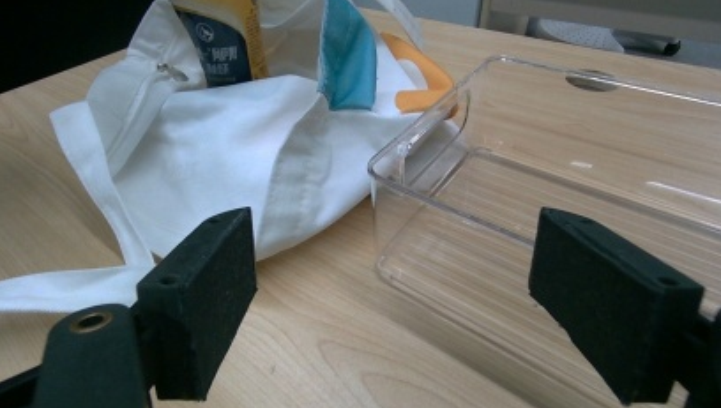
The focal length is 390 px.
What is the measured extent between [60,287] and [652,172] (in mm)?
393

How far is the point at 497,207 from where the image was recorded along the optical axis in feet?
0.87

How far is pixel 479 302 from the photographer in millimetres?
209

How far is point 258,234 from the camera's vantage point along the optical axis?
0.682 ft

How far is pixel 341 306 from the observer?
216mm

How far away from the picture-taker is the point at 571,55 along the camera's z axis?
44.1 cm

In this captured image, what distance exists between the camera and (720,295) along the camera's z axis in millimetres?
208

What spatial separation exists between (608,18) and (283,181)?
4.712 feet

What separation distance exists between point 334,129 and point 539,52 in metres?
0.35

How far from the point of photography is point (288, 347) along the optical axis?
0.653ft

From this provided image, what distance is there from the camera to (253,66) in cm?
29.8

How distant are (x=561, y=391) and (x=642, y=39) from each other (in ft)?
7.08

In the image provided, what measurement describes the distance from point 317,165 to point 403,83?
93 millimetres

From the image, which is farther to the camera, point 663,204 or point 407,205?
point 663,204

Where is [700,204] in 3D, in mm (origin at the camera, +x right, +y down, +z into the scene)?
(231, 0, 259)

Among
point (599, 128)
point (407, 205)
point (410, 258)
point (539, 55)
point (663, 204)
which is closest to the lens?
point (407, 205)

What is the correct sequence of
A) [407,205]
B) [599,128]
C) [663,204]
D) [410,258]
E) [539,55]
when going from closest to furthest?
1. [407,205]
2. [410,258]
3. [663,204]
4. [599,128]
5. [539,55]

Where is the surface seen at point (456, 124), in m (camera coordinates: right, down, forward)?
(0.065, -0.054, 0.260)

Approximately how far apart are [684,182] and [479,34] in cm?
31.8

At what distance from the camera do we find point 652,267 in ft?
0.23

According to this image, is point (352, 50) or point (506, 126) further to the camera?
point (506, 126)

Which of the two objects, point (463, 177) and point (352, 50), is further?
point (463, 177)

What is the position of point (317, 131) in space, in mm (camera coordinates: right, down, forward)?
(-25, -42, 222)
